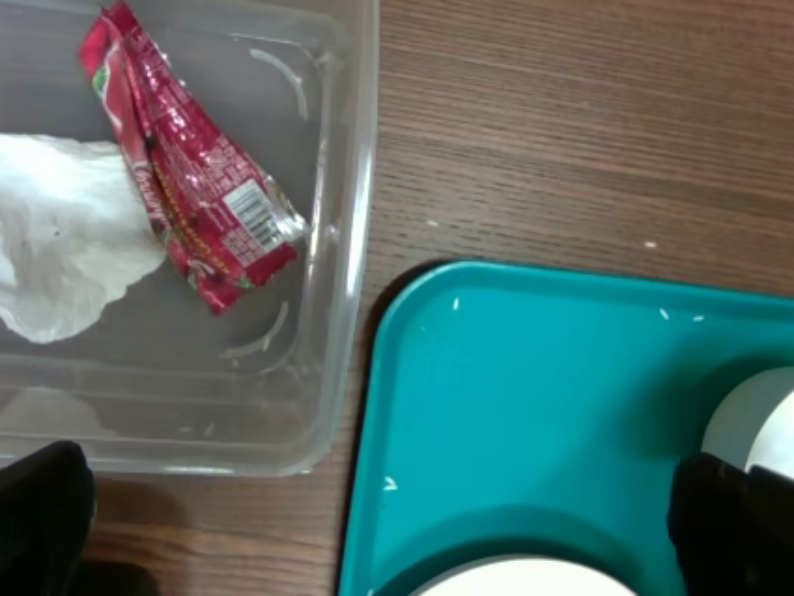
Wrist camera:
[request] Determine whether the gripper is lined up with the red-and-white crinkled wrapper located at 228,225 to a tolerance of 4cm. (Y/N)
[reply] N
